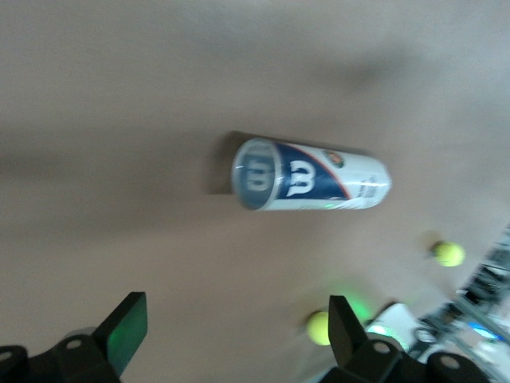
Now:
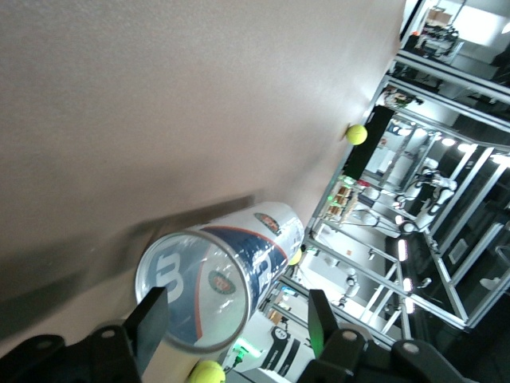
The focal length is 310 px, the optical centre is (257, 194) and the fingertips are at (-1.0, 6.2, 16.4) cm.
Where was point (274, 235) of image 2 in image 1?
[330, 165]
